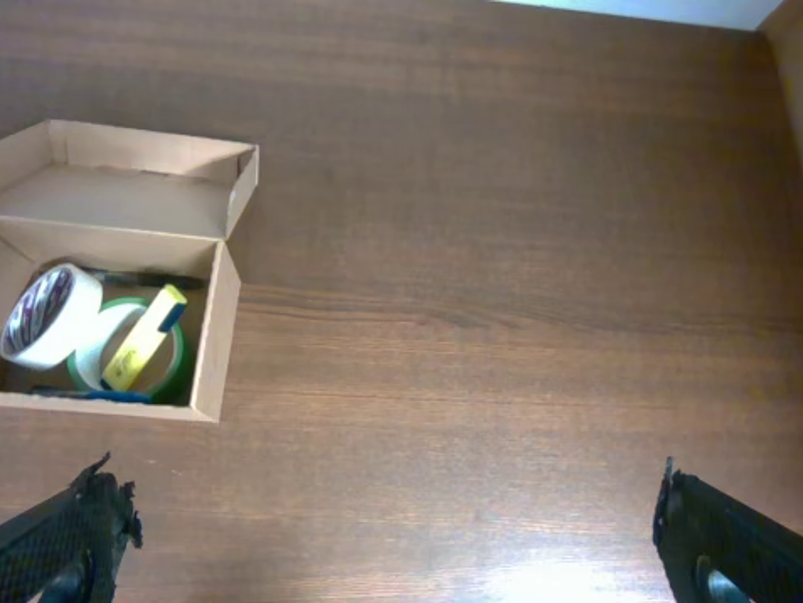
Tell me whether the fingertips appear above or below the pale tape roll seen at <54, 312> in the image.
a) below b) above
a
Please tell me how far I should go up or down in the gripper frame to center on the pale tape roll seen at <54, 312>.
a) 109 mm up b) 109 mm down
b
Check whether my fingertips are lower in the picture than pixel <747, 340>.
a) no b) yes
b
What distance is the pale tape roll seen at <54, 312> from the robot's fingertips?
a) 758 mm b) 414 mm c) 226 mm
b
